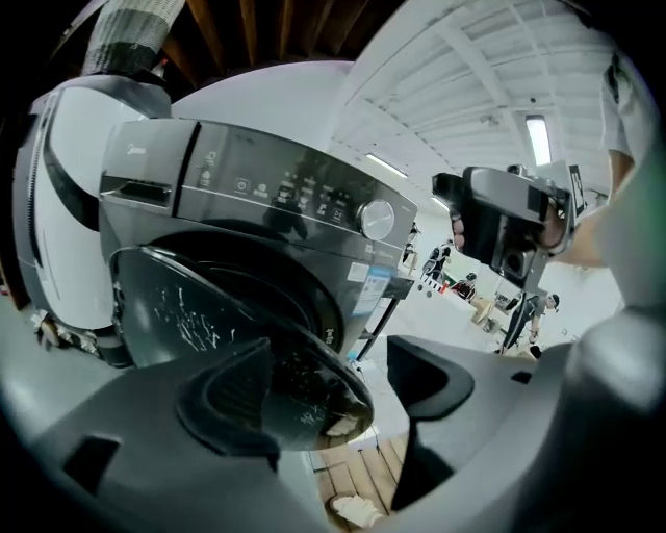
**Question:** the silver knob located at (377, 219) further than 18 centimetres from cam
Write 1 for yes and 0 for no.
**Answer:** 1

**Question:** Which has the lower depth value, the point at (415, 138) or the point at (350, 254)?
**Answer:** the point at (350, 254)

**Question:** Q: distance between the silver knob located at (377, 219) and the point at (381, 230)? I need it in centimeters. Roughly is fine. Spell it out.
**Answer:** two centimetres

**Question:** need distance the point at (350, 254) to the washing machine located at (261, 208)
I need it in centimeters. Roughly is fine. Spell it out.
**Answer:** fifteen centimetres

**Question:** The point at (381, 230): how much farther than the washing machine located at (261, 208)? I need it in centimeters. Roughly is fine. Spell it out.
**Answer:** six centimetres

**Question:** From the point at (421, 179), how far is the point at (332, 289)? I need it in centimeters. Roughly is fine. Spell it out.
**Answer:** five hundred twenty-nine centimetres

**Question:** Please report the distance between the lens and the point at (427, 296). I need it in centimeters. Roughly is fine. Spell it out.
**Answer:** two hundred thirty-one centimetres

